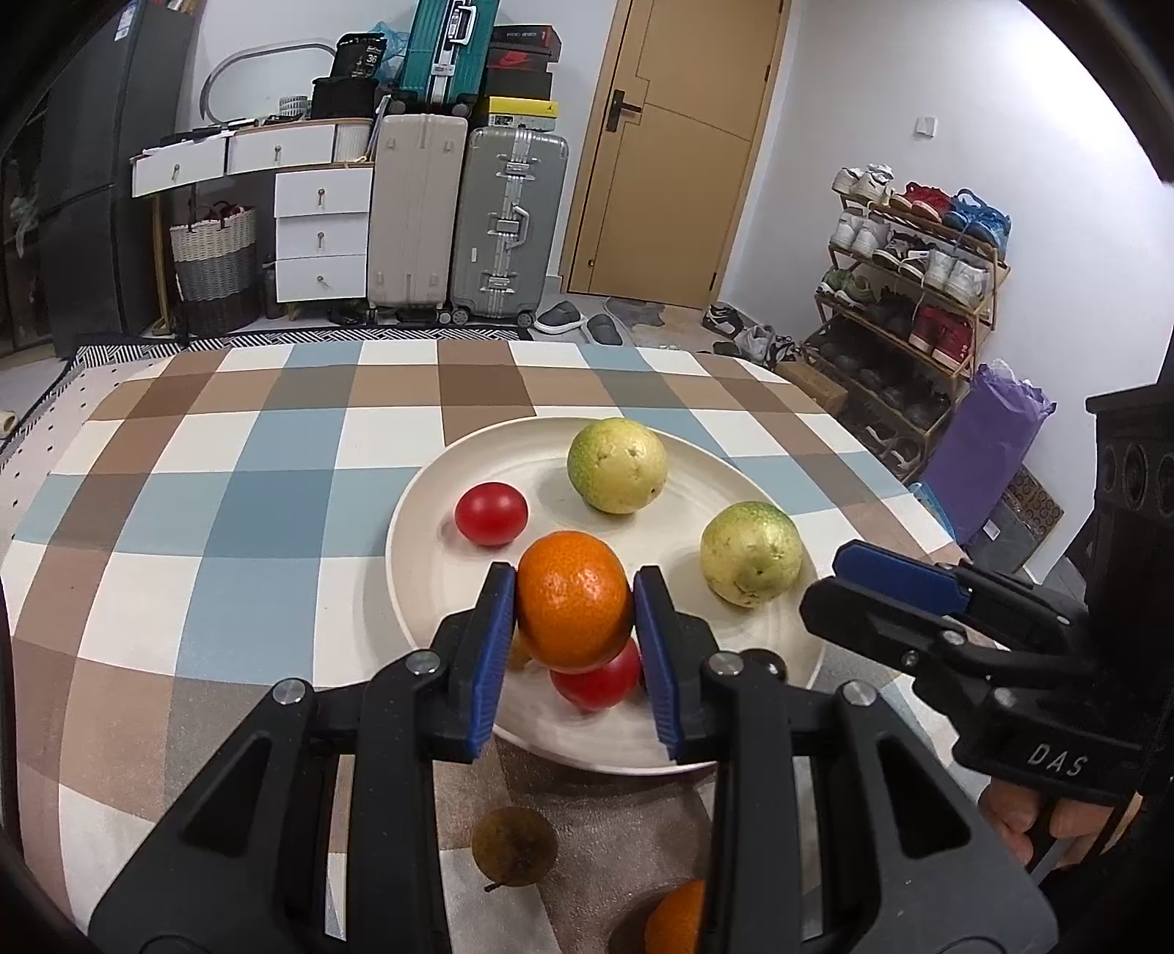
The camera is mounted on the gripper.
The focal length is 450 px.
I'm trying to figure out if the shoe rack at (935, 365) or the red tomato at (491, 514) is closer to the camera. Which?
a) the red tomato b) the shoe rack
a)
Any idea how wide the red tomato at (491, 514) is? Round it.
3 cm
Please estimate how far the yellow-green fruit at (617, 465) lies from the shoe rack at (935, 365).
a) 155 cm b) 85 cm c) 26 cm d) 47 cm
a)
